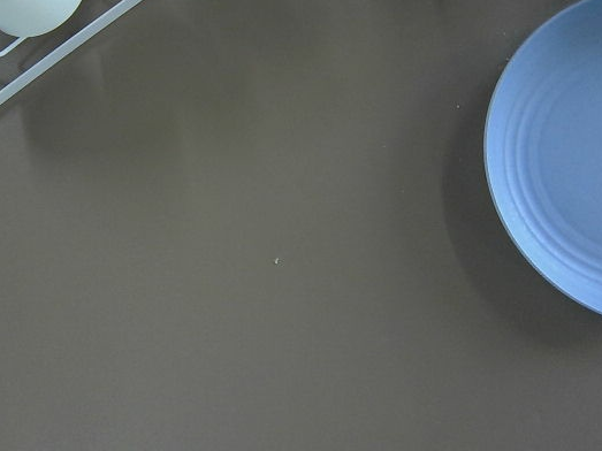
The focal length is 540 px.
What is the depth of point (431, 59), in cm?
39.1
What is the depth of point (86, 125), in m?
0.413
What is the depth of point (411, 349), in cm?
37.3
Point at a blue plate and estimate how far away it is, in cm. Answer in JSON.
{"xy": [554, 137], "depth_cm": 37.4}
